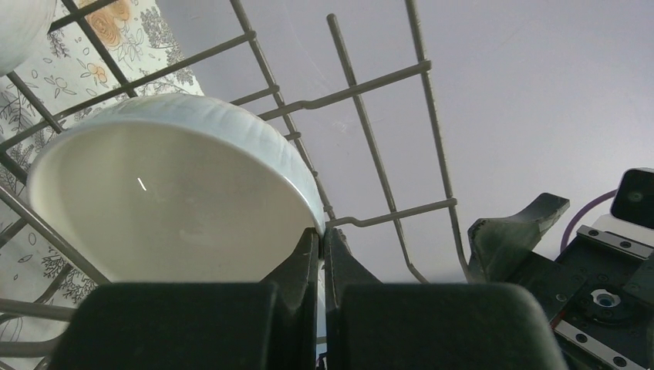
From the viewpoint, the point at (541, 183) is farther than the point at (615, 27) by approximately 5 inches.
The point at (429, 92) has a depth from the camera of 7 inches.
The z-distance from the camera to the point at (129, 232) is 7 inches.
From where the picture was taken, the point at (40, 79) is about 9 inches away.
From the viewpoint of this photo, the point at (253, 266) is 8 inches away.
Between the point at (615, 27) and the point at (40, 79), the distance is 25 inches.
